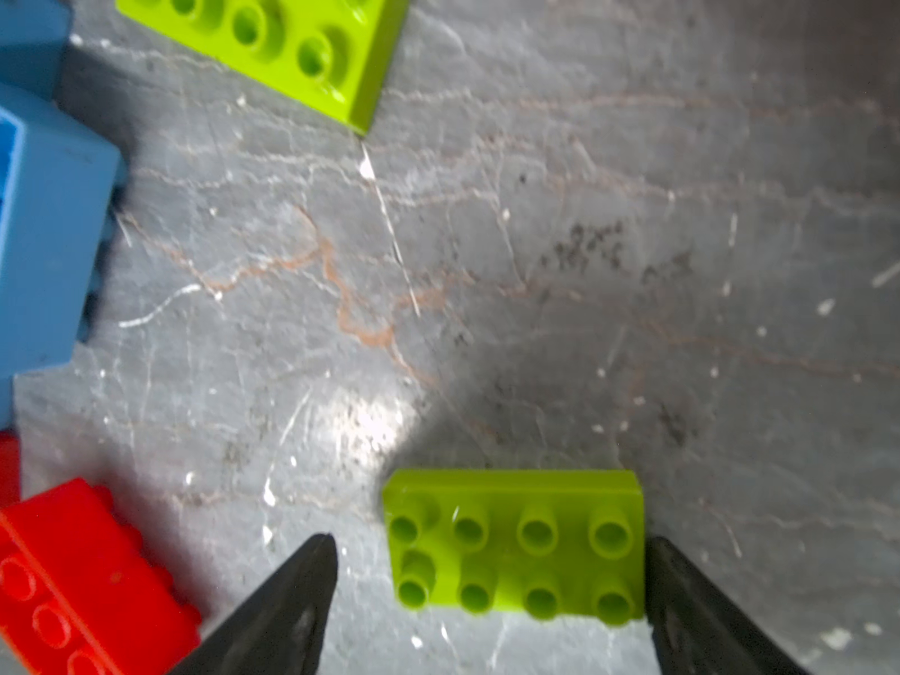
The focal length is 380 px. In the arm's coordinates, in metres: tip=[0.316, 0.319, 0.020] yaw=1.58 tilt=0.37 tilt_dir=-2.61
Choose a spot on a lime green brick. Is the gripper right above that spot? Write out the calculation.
Lime green brick: at (516, 561)
Spot straight below the gripper: (485, 553)
Error right in the image ≈ 0.008 m
Error up in the image ≈ 0.002 m
Image right, in the arm's axes = (cos(yaw), sin(yaw)) = (cos(1.58), sin(1.58)) = (-0.009, 1.000)
Image up, in the arm's axes = (-sin(yaw), cos(yaw)) = (-1.000, -0.009)
Move = error right × image right + error up × image up = 0.008 × (-0.009, 1.000) + 0.002 × (-1.000, -0.009) = (-0.002, 0.008) m
Goal = tip + move = (0.316, 0.319) + (-0.002, 0.008) = (0.314, 0.327) m
Length of the move = √((-0.002)² + 0.008²) = 0.008 m
Lined up (within 0.02 m)? 0.008 < 0.02, so yes
